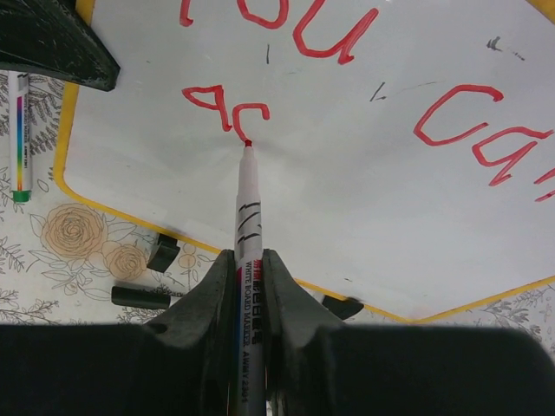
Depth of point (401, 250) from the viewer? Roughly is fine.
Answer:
Around 0.24 m
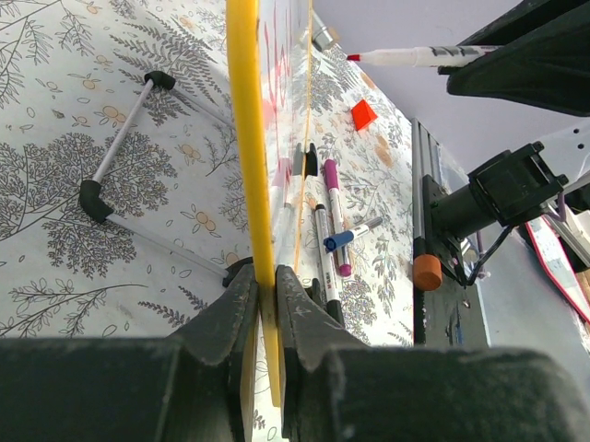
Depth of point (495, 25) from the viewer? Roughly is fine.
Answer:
Around 0.21 m
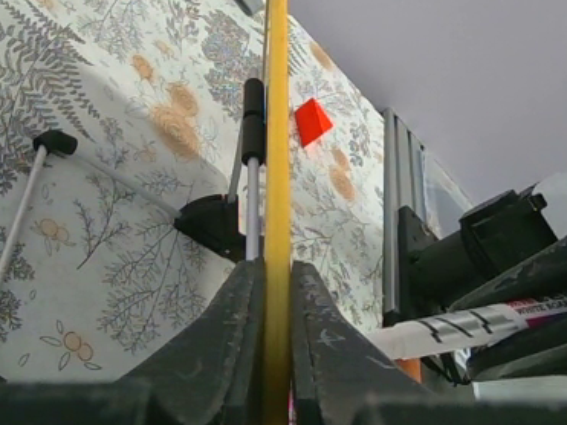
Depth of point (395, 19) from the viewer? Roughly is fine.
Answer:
Around 0.81 m
